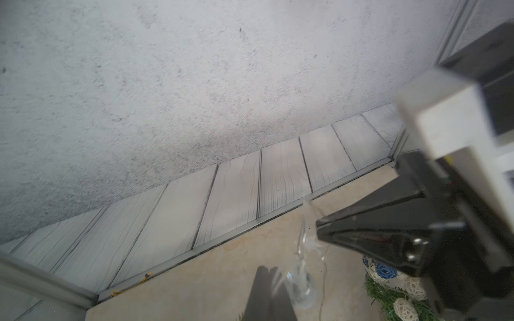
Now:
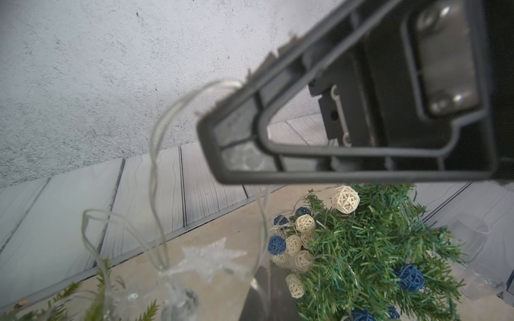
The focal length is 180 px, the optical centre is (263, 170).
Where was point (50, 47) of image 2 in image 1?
[175, 76]
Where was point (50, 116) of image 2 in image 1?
[171, 135]
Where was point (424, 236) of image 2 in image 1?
moved
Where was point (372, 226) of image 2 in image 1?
moved
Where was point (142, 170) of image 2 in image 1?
[229, 173]
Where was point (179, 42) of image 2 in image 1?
[272, 49]
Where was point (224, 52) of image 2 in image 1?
[312, 51]
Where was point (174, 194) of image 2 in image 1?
[252, 192]
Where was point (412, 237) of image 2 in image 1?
moved
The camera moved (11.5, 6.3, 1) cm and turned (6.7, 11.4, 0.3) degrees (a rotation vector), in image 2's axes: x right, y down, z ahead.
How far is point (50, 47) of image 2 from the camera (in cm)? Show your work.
In image 1: (175, 76)
Lens distortion: small, but non-square pixels can throw off triangulation
Depth ≈ 27.8 cm
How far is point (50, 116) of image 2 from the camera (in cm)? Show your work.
In image 1: (171, 135)
Lens distortion: small
Without the rotation = (171, 135) rotated by (-6.7, -11.4, -0.3) degrees = (122, 154)
Parallax in x = 122 − 50 = 72 px
Pixels from centre = 122 − 263 = -141 px
Depth = (focal length × move right − pixels from centre × move ahead) / parallax = (180 × 11.5 − (-141) × 1) / 72 = (2070 − (-141)) / 72 = 2211 / 72 = 30.7 cm
